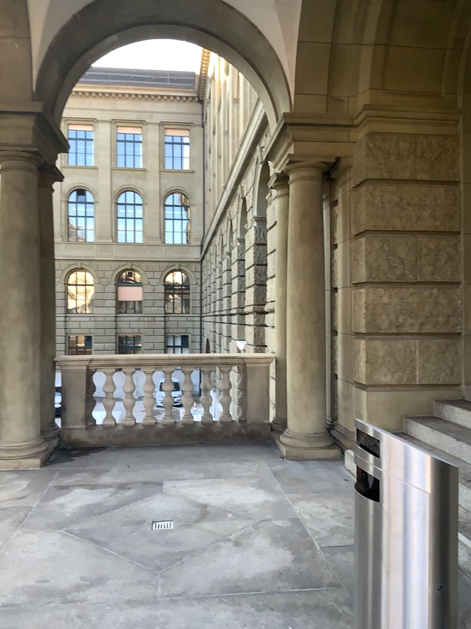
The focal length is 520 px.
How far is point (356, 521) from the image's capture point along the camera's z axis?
11.8 ft

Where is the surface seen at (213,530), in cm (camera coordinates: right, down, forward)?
(-14, 149, 348)

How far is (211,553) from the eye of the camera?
317cm

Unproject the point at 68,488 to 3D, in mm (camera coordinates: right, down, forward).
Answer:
(-1378, 1504, 4328)

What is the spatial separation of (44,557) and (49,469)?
6.25 ft

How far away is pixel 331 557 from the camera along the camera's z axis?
122 inches

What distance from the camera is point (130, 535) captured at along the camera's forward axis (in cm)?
341

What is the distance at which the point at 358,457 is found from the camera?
414cm

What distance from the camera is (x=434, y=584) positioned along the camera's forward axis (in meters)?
1.83

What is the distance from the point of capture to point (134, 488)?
4.33 metres

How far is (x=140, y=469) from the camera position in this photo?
4922 millimetres

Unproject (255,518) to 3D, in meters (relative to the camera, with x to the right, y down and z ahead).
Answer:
(0.15, 1.49, 3.69)

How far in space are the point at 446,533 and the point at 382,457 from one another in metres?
0.33

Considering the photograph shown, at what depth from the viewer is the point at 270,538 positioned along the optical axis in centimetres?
337
